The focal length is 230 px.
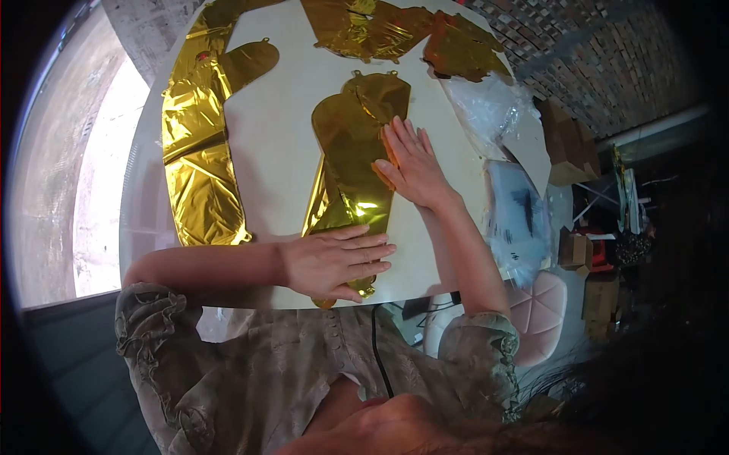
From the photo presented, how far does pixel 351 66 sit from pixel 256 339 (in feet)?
1.61

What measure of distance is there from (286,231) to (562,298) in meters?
1.00

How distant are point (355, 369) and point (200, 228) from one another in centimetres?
28.9

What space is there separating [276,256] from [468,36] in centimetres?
79.6

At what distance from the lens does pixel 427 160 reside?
36.7 cm

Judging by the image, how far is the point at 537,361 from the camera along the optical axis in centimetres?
62.6

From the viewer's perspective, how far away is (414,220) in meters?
0.38

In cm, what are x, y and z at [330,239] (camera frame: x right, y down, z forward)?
(-5.1, 2.7, 31.8)

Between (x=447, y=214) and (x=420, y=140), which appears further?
(x=420, y=140)

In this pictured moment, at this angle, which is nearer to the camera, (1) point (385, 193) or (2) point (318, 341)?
(2) point (318, 341)

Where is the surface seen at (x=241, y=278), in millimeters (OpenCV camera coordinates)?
(-158, 74, 254)

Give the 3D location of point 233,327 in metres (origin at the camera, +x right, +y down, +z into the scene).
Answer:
(-0.274, 0.220, 0.381)

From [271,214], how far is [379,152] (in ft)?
0.66

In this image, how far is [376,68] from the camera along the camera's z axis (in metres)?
0.40

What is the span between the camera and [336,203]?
0.34 m

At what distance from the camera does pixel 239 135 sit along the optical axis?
12.31 inches

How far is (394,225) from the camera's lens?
371 millimetres

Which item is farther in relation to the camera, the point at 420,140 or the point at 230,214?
the point at 420,140

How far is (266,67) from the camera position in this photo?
0.33 m

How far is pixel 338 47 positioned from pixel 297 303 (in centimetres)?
48.0

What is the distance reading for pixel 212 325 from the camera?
86.9 centimetres
